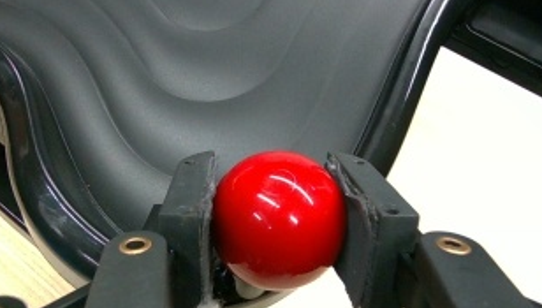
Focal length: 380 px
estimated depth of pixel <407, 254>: 73 mm
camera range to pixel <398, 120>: 128 mm
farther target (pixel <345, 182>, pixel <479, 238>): pixel <479, 238>
